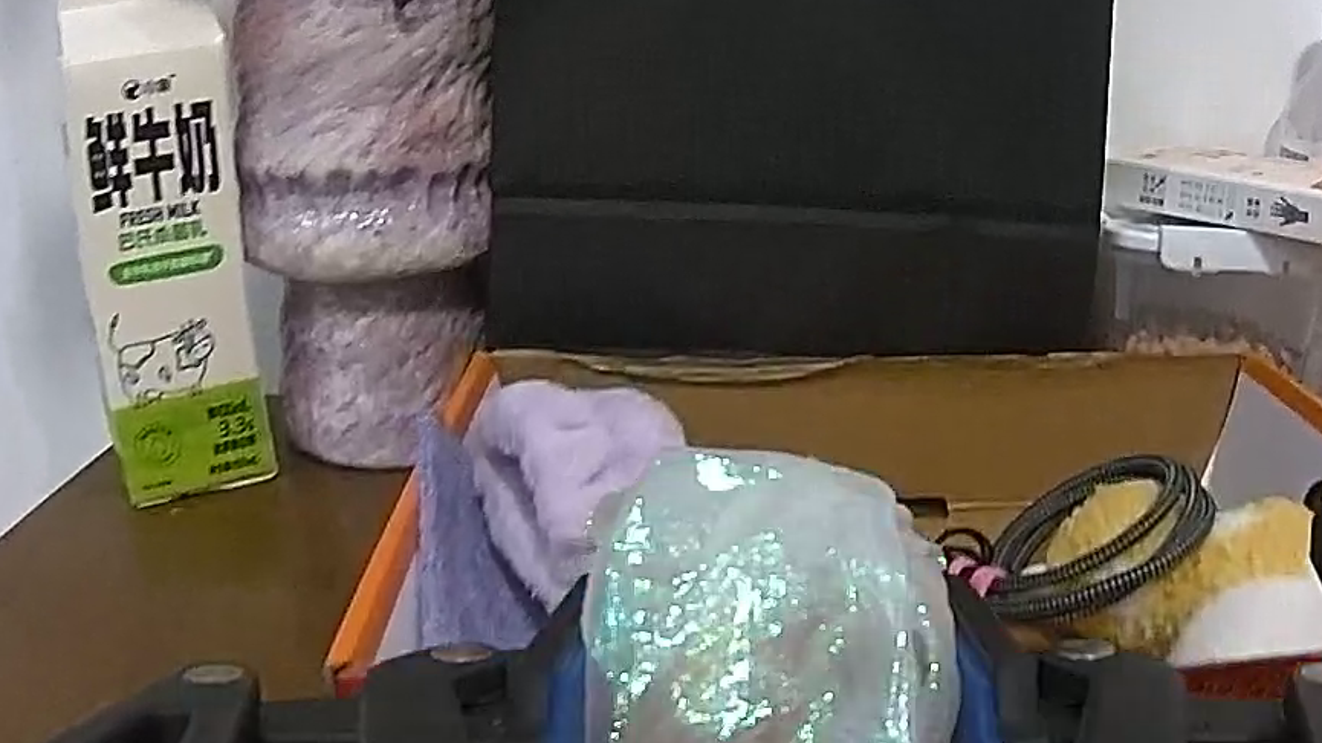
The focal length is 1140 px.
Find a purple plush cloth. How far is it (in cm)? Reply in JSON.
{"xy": [549, 447], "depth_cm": 30.7}
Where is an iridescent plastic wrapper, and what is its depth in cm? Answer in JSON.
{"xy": [769, 618], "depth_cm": 12.0}
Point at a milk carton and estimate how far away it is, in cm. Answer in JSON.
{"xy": [141, 32], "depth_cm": 41.0}
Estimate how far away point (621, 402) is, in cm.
34.5
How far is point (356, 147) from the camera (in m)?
0.44
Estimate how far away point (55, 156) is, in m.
0.57
